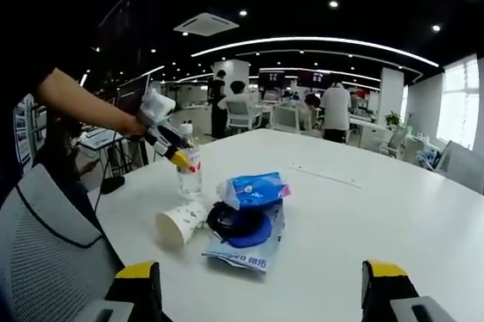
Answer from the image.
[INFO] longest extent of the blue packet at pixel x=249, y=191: 5.8 in
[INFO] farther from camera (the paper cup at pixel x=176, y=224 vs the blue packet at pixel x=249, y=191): the blue packet
